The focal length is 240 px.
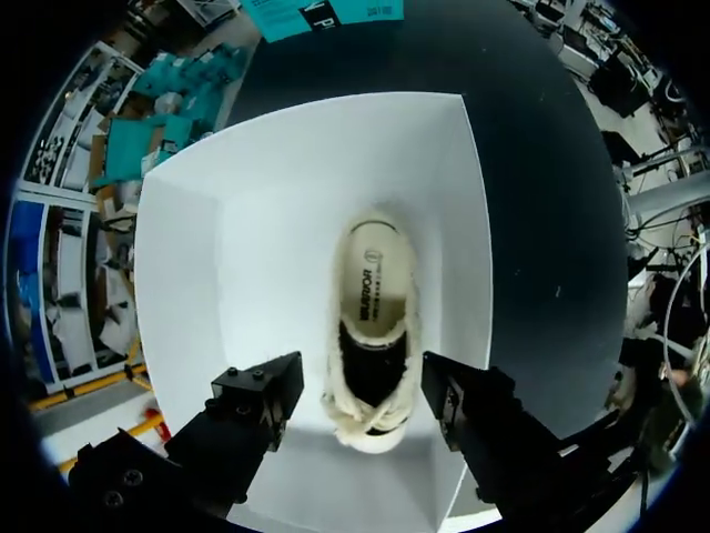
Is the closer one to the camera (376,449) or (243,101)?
(376,449)

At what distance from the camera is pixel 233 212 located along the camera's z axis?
279mm

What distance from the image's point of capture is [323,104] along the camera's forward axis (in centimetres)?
12.0

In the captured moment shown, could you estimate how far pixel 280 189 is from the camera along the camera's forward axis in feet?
0.870

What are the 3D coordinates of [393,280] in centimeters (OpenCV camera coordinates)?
(3.1, 0.7, 22.5)

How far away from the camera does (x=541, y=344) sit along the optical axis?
22.5cm

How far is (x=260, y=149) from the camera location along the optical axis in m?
0.166

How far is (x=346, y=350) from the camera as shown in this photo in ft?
0.623

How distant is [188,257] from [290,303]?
0.143m

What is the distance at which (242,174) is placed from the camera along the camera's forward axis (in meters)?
0.212

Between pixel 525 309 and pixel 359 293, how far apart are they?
0.200m

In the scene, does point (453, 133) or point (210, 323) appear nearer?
point (453, 133)

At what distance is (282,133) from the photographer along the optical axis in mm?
148

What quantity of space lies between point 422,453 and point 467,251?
0.934ft

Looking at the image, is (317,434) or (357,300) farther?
(317,434)

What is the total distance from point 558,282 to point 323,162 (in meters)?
0.314

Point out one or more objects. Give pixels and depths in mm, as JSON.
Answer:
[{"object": "white shoebox", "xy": [267, 255], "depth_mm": 271}]

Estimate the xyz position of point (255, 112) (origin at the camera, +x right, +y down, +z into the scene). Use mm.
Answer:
(-168, -253, 280)
